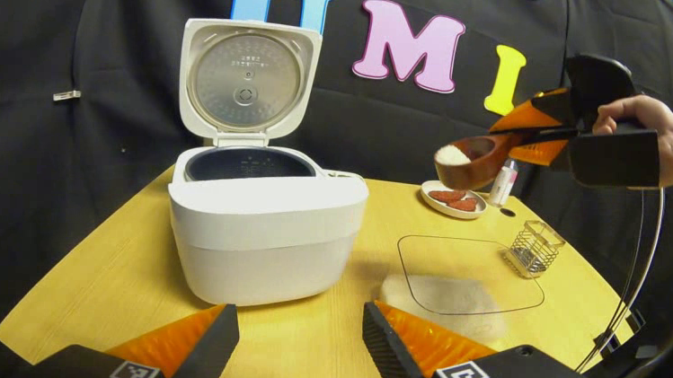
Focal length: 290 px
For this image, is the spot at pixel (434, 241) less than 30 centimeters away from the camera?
No.

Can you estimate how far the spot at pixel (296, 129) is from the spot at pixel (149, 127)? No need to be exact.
Roughly 49 centimeters.

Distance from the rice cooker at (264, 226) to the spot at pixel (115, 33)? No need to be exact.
Roughly 91 centimeters.

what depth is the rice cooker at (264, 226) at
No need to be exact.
Roughly 28 centimeters.

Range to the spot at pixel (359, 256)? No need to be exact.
Roughly 52 centimeters.

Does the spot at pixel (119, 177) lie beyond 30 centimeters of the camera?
Yes.

